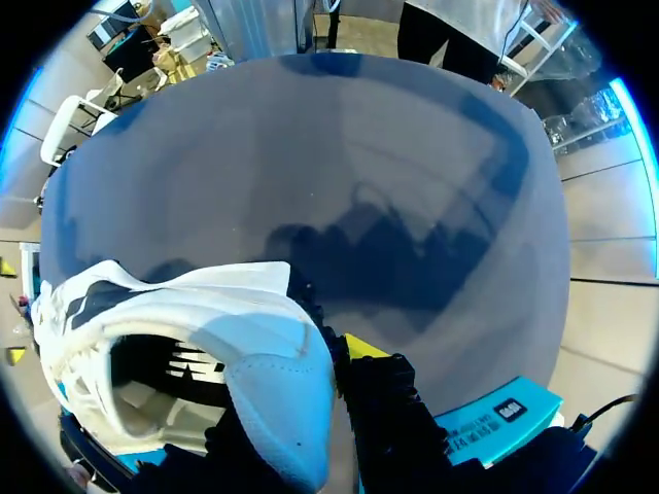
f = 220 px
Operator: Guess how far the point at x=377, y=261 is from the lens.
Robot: 25.7 cm
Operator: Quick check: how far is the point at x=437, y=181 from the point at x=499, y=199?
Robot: 13.5 cm
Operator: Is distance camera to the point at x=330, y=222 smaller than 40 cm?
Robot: yes
